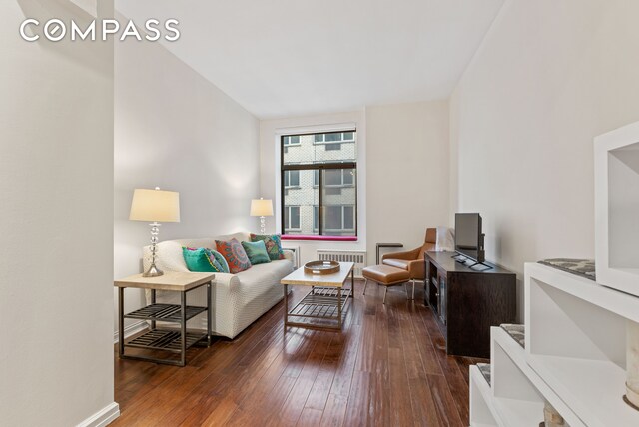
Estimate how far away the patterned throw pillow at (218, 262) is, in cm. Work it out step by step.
Endpoints: (212, 249), (225, 272)
Real span ≈ 27.8 cm
Span in pixels = sqrt((225 - 212)^2 + (272 - 249)^2) = 26 px
Focal length ≈ 270 px
Distance from the camera = focal length * real span / span in pixels = 270 * 27.8 / 26 = 288.7 cm
